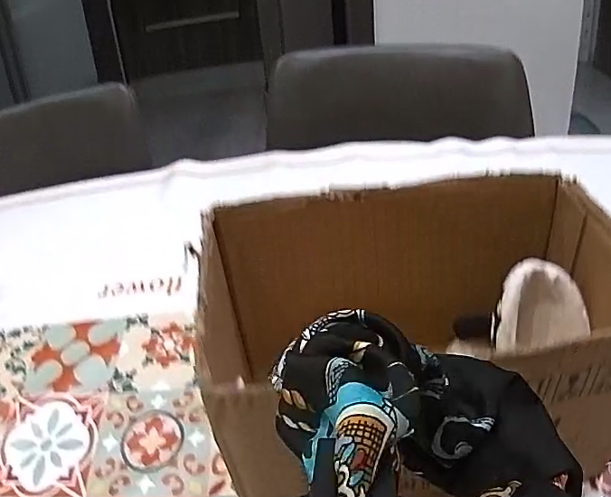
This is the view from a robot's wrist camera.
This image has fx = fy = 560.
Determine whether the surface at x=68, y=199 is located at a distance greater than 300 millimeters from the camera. Yes
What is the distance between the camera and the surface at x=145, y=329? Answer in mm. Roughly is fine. 487 millimeters
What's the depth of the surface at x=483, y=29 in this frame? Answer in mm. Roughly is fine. 1404 millimeters
